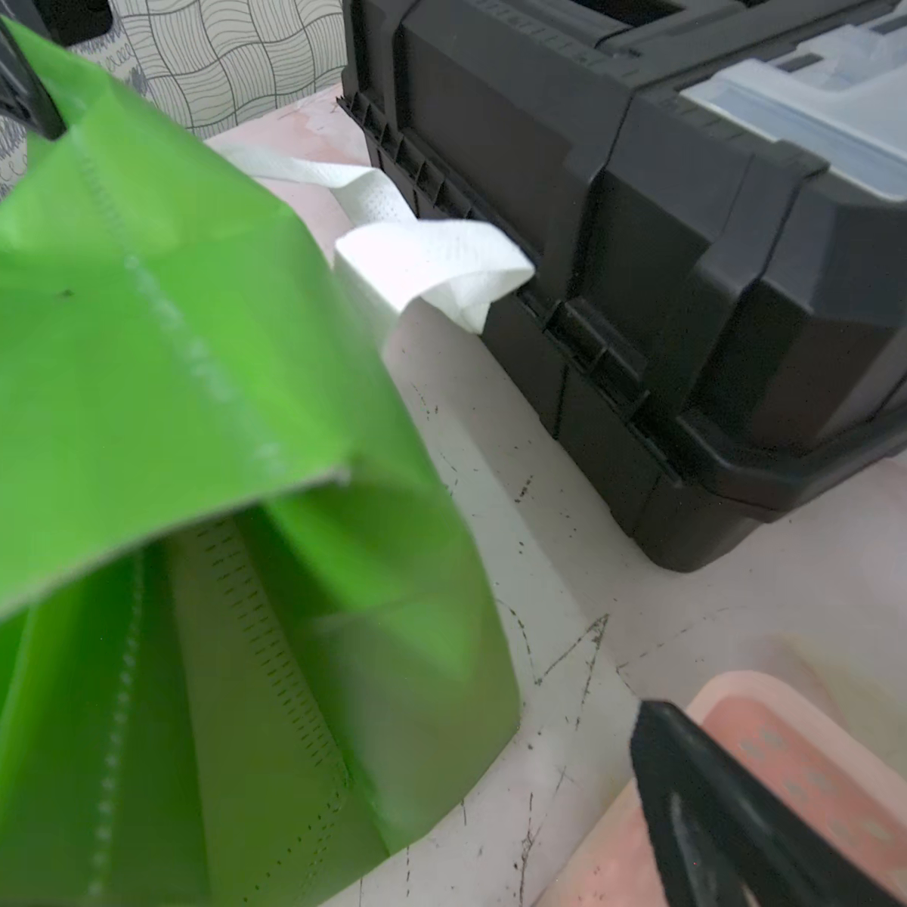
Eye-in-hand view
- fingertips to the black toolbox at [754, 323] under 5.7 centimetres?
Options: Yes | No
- No
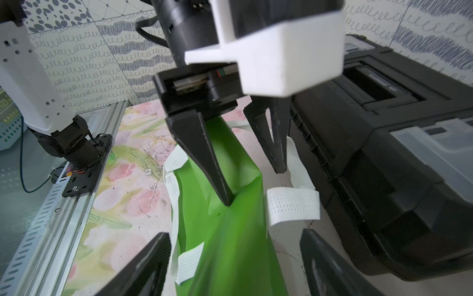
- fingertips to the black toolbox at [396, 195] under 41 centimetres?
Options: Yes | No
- Yes
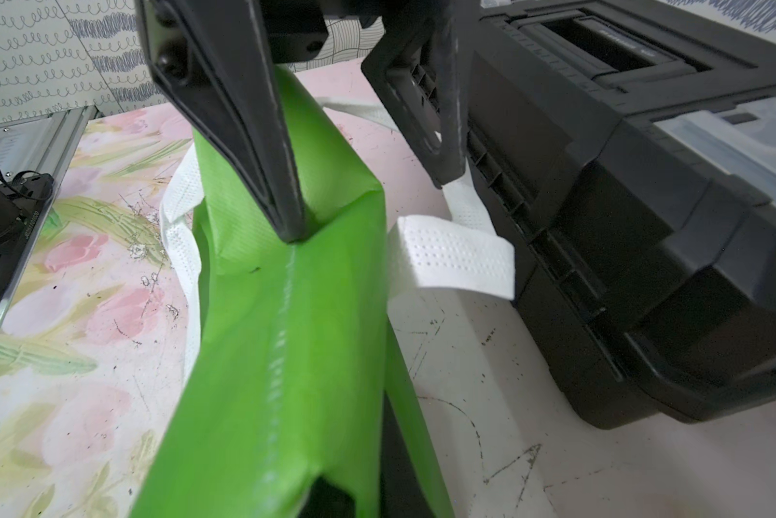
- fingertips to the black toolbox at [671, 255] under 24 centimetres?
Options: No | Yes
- Yes
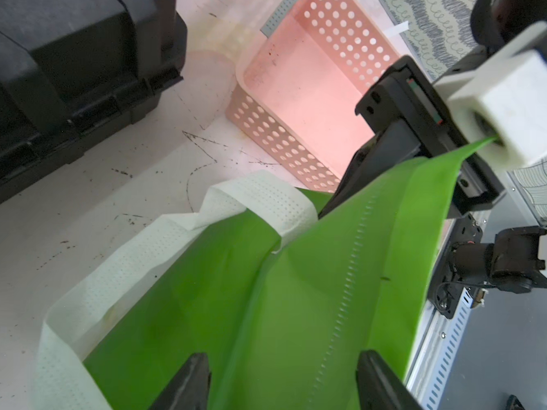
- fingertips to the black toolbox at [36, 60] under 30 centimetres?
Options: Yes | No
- Yes
